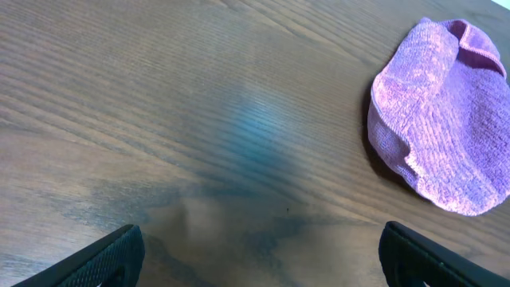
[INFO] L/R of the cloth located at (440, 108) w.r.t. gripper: right
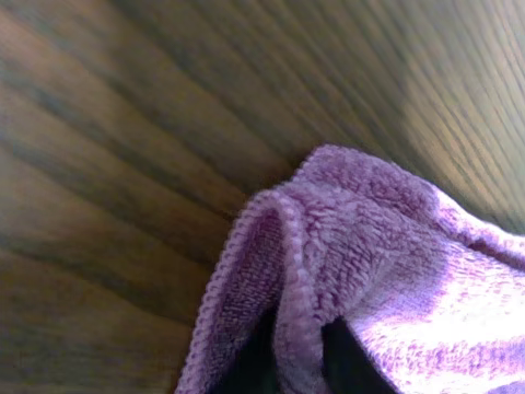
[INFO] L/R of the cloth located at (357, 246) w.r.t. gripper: right
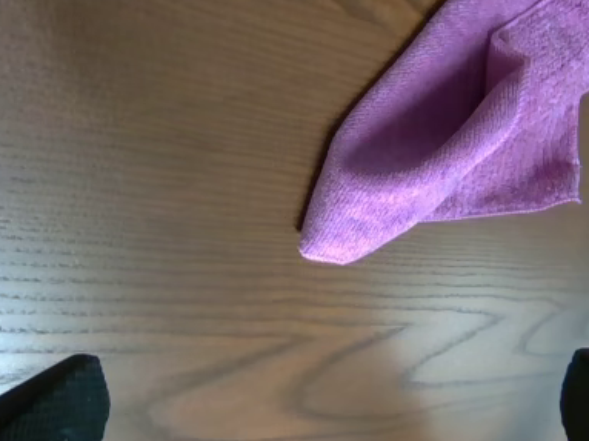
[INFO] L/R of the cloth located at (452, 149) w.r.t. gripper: right
